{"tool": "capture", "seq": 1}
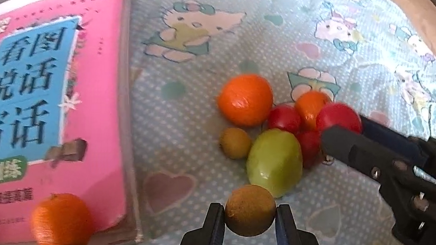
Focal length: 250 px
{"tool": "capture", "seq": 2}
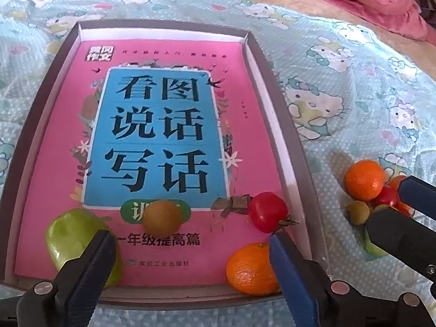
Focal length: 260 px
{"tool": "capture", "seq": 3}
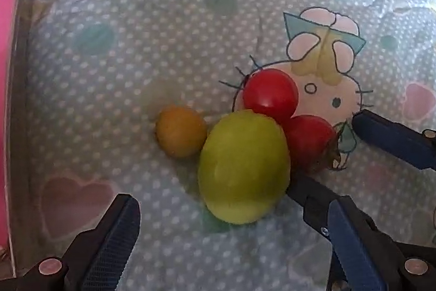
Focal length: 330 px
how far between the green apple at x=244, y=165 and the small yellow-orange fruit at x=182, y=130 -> Best guess: 1.3 inches.
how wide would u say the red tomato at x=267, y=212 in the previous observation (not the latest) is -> About 1.1 inches.
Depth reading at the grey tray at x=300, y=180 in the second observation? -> Close to 7.8 inches.
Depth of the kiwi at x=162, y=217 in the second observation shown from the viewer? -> Roughly 6.5 inches.
